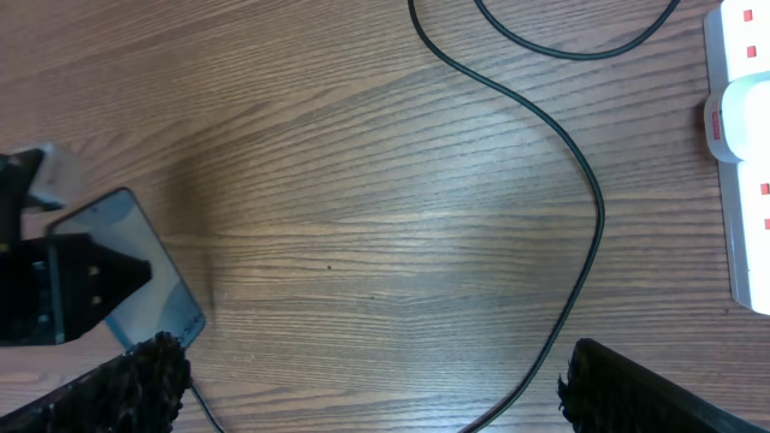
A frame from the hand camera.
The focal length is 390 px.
[request] Starting at the phone located at 161,308 and applying the offset to the power strip located at 736,28 twice, on which side of the power strip located at 736,28 do you land, left or right?
[reply] Right
[request] Suppose the picture is reflected across a vertical line. Would the power strip located at 736,28 then sit to the right or left of the phone located at 161,308?
[reply] Left
